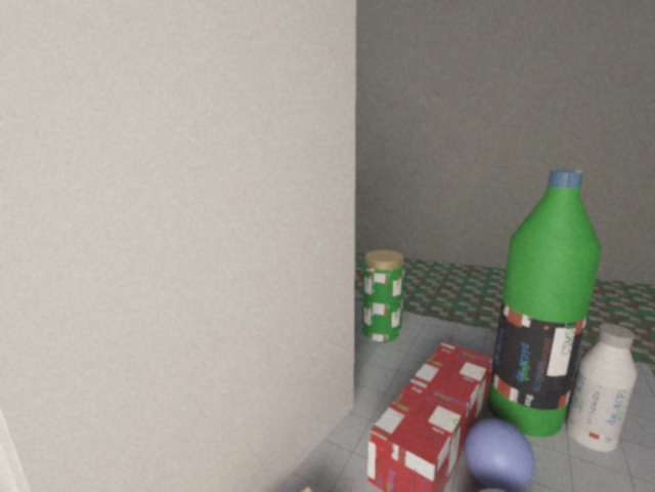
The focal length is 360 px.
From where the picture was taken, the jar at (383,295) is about 60.0 cm away.
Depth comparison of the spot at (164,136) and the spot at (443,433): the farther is the spot at (443,433).
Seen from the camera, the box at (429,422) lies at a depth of 37.1 cm.
